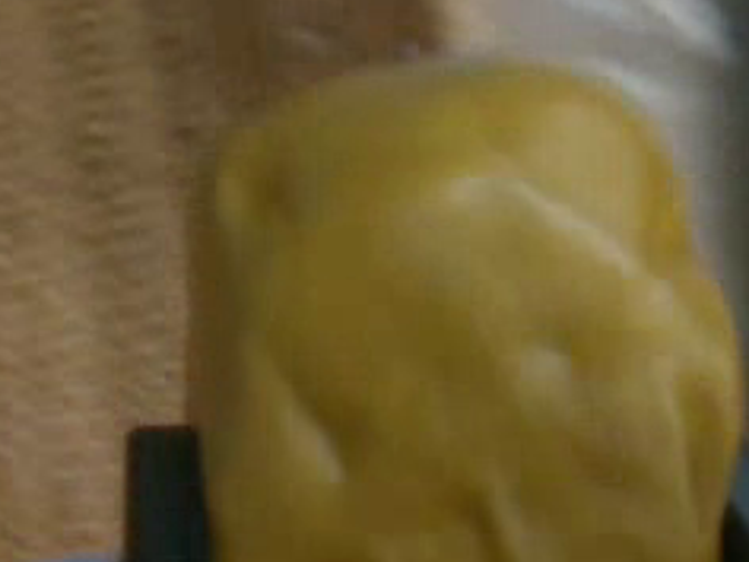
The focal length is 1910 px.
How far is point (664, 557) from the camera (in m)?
0.15
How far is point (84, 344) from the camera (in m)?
0.39
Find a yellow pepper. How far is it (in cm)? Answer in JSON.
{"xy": [474, 398], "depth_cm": 15.1}
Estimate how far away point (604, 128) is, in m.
0.16
